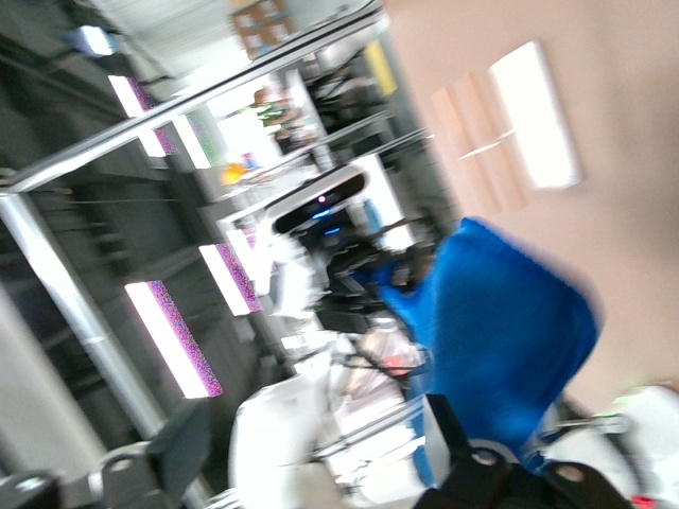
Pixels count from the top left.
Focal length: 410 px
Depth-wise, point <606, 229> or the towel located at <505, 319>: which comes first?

towel located at <505, 319>

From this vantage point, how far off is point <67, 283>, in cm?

112.1

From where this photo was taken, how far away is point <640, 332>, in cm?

68.1

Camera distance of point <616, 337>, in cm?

74.6

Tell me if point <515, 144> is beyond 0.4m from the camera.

yes

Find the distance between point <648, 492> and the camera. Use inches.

28.0

